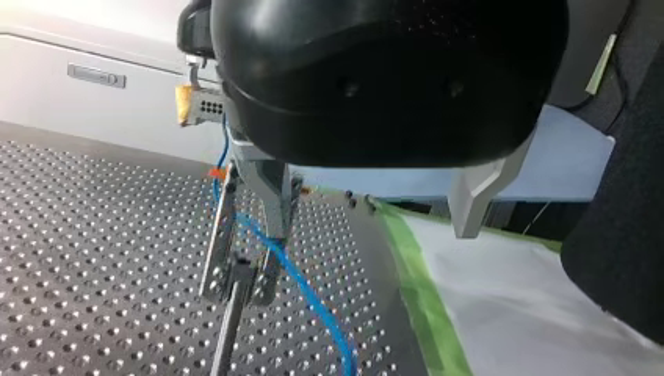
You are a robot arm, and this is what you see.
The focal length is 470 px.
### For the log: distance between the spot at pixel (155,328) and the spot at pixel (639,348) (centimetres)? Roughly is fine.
around 53 cm

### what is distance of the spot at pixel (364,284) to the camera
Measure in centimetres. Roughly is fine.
around 47 cm

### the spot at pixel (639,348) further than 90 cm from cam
no

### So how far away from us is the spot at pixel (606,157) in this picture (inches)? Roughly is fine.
around 34 in

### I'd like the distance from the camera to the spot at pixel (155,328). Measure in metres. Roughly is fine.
around 0.34 m

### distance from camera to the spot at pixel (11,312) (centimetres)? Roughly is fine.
around 31 cm

